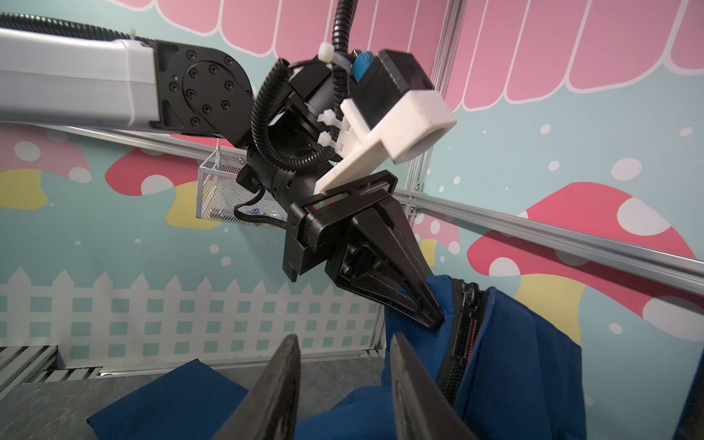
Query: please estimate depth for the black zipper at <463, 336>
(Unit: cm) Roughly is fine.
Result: Around 13 centimetres.
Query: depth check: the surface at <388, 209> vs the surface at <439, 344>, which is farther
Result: The surface at <388, 209>.
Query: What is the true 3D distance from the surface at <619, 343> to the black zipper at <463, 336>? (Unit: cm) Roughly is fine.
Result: Around 34 centimetres.
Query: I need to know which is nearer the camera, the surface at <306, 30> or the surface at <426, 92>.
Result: The surface at <426, 92>.
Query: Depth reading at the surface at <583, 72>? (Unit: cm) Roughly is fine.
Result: Around 38 centimetres.
